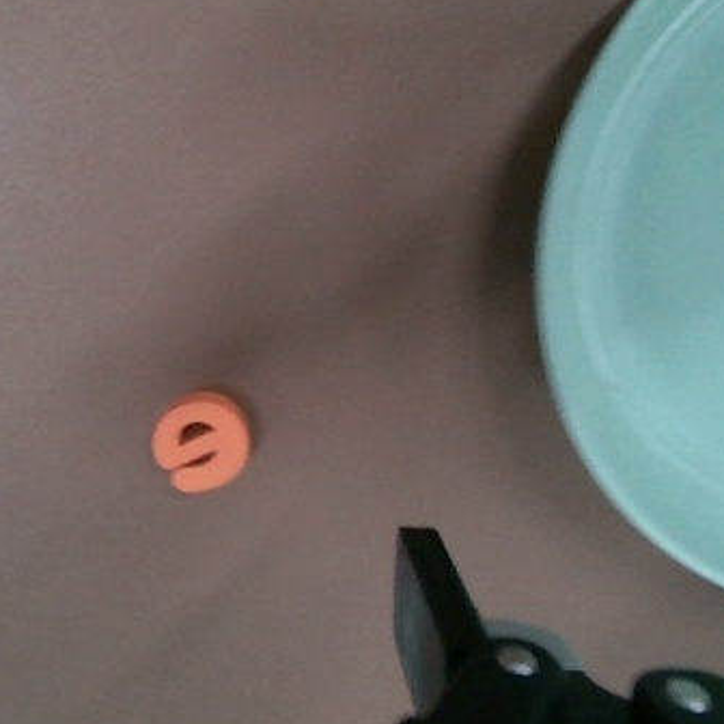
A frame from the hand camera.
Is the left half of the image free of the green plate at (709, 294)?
yes
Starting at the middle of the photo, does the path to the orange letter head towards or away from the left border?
towards
